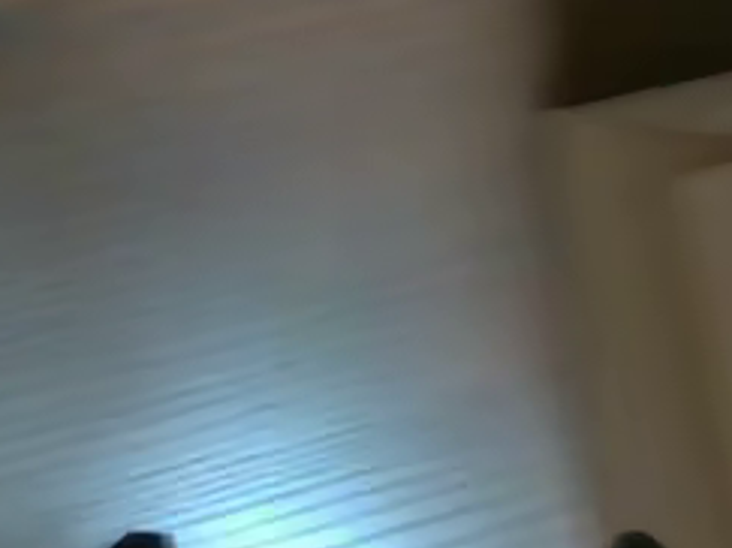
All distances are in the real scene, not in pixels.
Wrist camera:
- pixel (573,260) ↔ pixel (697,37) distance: 66 mm
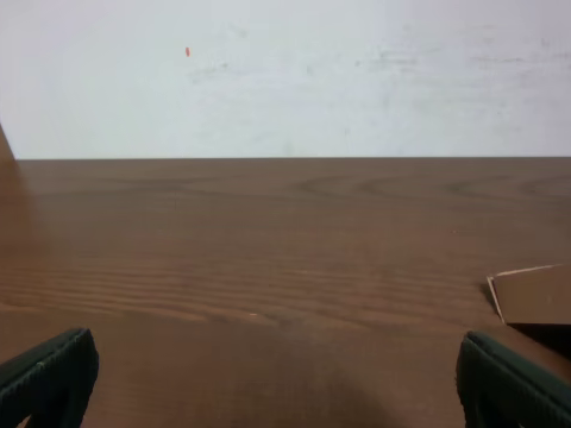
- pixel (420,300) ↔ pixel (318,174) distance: 267 mm
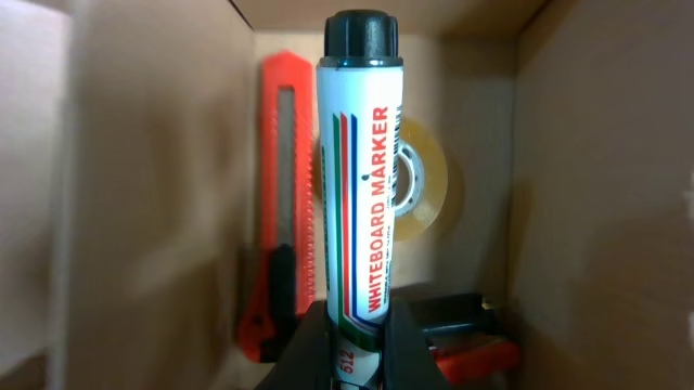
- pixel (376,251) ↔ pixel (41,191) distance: 205 mm
